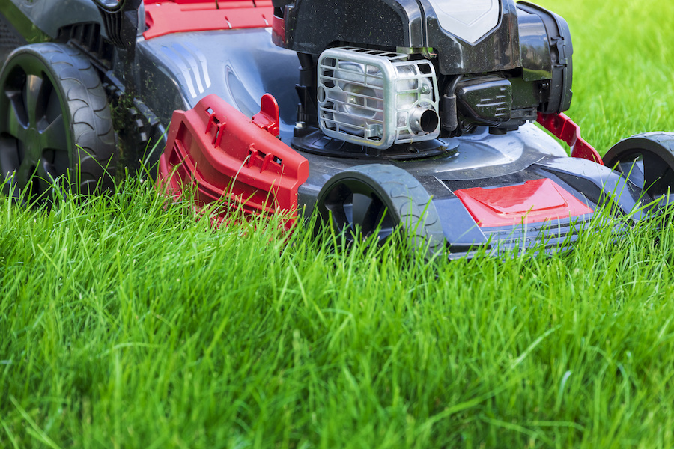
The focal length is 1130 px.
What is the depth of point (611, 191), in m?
1.563
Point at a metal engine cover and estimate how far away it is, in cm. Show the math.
Pixel: (377, 96)
Endpoints: (319, 83), (437, 113)
Size in pixels = √((437 − 319)² + (113 − 83)²) = 122 px
Physical size ≈ 17.0 cm
Distance = focal length × physical size ÷ size in pixels = 1130 × 17.0 ÷ 122 = 157.5 cm
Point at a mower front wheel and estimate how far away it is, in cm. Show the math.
Pixel: (381, 207)
Endpoints: (321, 189), (441, 227)
Size in pixels = √((441 − 321)² + (227 − 189)²) = 126 px
Physical size ≈ 16.0 cm
Distance = focal length × physical size ÷ size in pixels = 1130 × 16.0 ÷ 126 = 143.5 cm
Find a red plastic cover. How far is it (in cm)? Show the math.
Pixel: (231, 160)
Endpoints: (168, 135), (299, 185)
Size in pixels = √((299 − 168)² + (185 − 135)²) = 140 px
Physical size ≈ 20.2 cm
Distance = focal length × physical size ÷ size in pixels = 1130 × 20.2 ÷ 140 = 163.0 cm
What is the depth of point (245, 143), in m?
1.610
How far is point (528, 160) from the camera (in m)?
1.667
